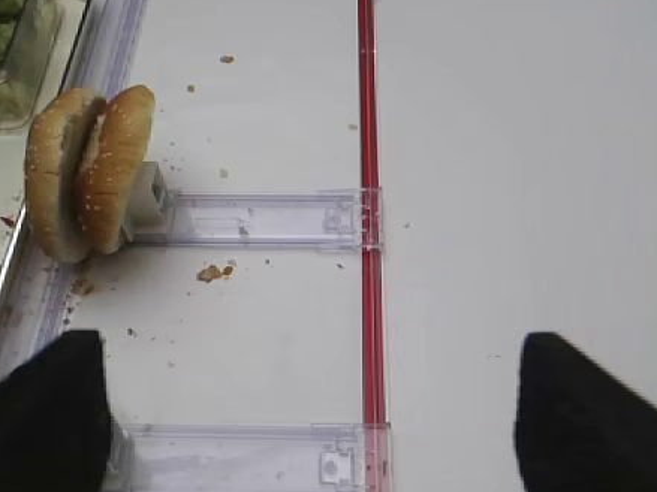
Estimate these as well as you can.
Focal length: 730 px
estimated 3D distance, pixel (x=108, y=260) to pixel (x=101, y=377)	29 centimeters
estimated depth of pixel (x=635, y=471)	8 centimeters
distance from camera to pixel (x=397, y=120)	45 centimeters
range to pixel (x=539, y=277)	39 centimeters
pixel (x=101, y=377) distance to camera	12 centimeters
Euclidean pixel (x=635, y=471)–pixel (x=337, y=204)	34 centimeters
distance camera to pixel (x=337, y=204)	41 centimeters
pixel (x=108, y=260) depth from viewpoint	40 centimeters
